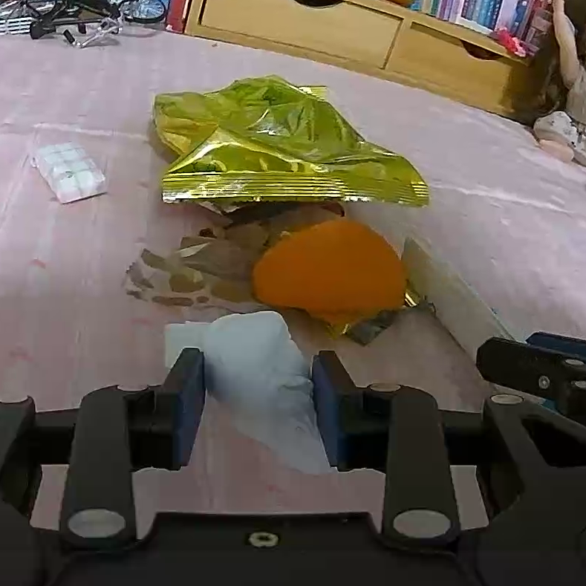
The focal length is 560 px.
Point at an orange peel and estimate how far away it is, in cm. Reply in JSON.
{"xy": [329, 274], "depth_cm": 22.4}
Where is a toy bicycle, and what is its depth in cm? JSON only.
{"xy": [76, 14], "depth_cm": 49.6}
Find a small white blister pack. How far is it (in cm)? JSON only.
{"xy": [68, 170], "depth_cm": 27.1}
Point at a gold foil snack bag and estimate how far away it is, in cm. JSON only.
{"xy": [273, 148], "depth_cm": 25.1}
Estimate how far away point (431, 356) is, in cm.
24.3
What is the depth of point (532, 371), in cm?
18.6
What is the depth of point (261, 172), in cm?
24.9
